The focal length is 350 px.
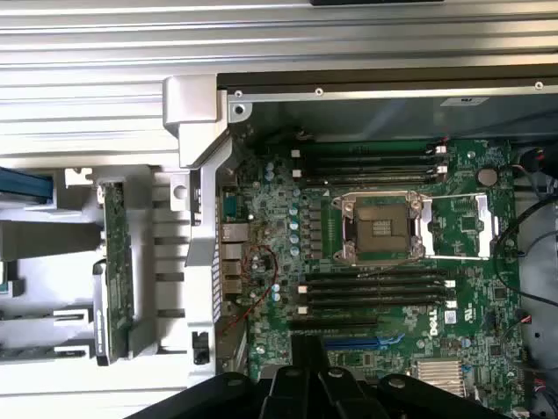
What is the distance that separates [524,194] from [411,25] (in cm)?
22.5

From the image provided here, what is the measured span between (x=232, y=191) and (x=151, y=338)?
0.586ft

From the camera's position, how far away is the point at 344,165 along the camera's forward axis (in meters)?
0.363

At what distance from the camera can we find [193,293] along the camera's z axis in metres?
0.207

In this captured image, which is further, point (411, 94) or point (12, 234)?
point (12, 234)

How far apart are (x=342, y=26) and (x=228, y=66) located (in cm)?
13.6

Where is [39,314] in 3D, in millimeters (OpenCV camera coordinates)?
(-257, 113, 364)

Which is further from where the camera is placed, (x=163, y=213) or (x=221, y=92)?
(x=163, y=213)

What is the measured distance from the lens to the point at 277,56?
0.390m

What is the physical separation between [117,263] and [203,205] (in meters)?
0.141

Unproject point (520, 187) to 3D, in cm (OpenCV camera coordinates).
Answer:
(26.5, -2.4, 37.6)

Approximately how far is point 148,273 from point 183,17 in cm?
29.4

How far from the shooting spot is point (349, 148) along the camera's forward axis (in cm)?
36.4

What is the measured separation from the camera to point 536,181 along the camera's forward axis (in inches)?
15.02

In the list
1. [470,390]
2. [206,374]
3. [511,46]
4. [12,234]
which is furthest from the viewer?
[511,46]

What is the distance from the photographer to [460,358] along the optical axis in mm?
353

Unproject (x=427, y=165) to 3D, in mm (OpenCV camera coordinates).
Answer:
(155, -46, 360)

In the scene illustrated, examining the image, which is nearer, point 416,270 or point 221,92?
point 221,92

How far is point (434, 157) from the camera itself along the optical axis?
0.354 meters

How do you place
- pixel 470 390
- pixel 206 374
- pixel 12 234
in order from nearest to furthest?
pixel 206 374 < pixel 12 234 < pixel 470 390

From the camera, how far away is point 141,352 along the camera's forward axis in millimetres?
362

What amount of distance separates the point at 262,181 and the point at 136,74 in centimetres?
19.3

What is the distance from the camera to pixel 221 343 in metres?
0.274
